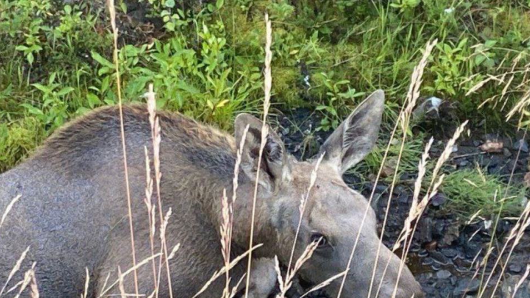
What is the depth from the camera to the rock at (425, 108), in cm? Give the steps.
Opposite edges: (412, 112), (442, 103)
Actual size parallel to the image plane ≈ 22.0 cm
Apparent size = √((442 − 412)² + (112 − 103)²) = 31 px
Focal length ≈ 1070 px
Distance = focal length × actual size ÷ apparent size = 1070 × 22.0 ÷ 31 = 759.4 cm
